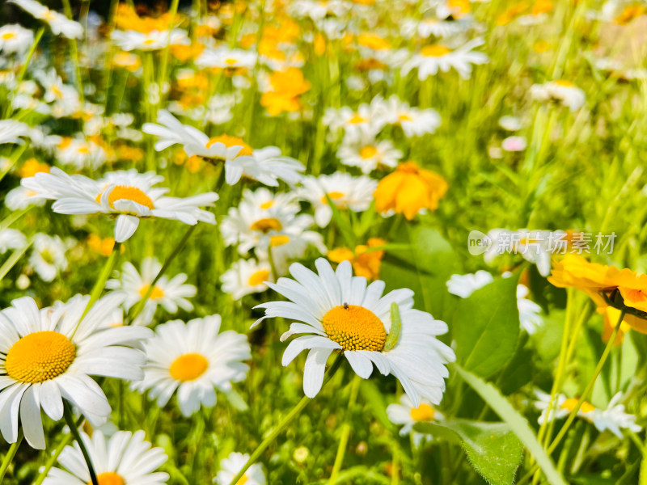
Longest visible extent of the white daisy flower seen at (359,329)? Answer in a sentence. Along its longest axis, the white daisy flower seen at (359,329) measures 0.058 meters.
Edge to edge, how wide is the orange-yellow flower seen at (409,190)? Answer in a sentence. Width-wise, the orange-yellow flower seen at (409,190) comes in at 0.036 meters.
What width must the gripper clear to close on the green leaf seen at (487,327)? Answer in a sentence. The green leaf seen at (487,327) is roughly 0.025 meters across.
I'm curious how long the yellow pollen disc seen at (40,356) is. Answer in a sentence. The physical length of the yellow pollen disc seen at (40,356) comes to roughly 0.021 meters.
